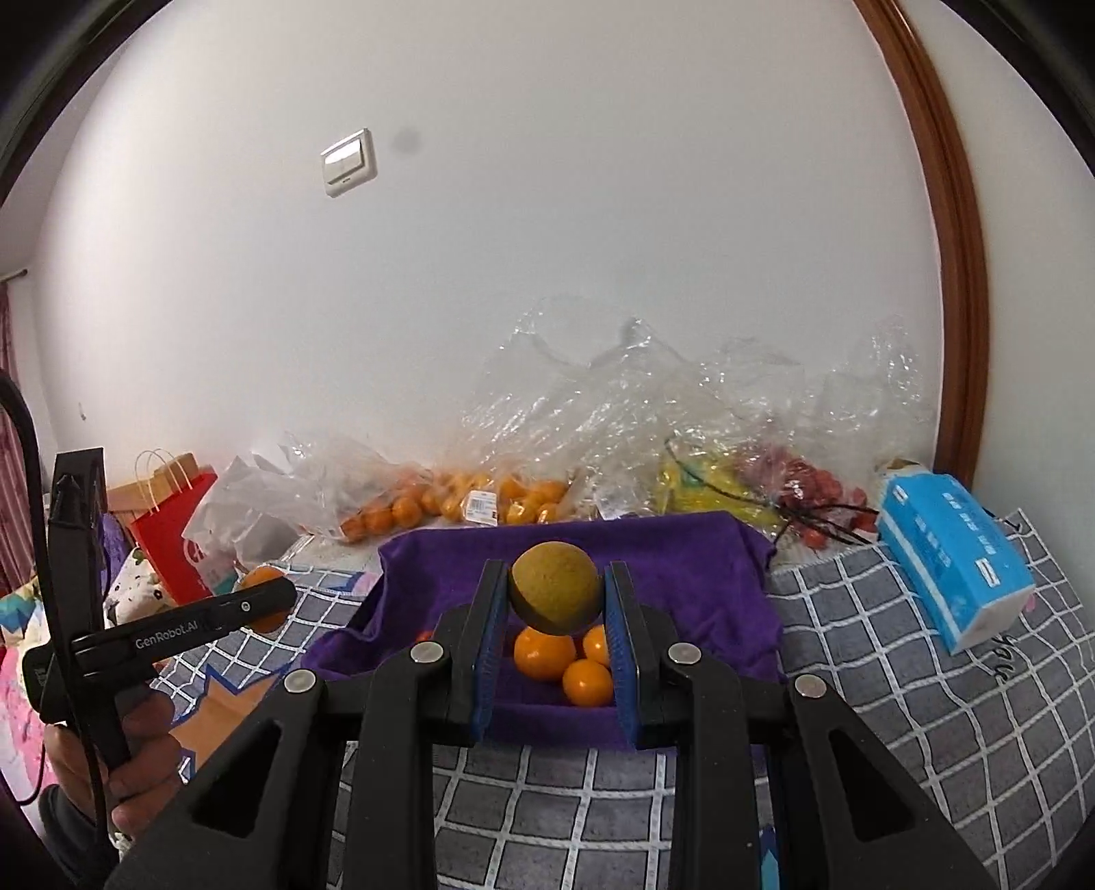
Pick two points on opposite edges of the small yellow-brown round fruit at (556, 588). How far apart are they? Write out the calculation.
Actual span ~ 2.6 cm
Opposite edges: (556, 541), (556, 634)
Span in pixels = 634 - 541 = 93 px
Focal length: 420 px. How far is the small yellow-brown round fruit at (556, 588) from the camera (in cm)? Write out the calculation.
Depth = focal length * actual span / span in pixels = 420 * 2.6 / 93 = 11.7 cm
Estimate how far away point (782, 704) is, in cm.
6.1
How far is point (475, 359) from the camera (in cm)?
52.1
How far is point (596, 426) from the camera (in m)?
0.46
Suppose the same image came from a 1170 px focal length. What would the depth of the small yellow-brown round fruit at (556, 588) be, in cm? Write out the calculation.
Depth = focal length * actual span / span in pixels = 1170 * 2.6 / 93 = 32.7 cm
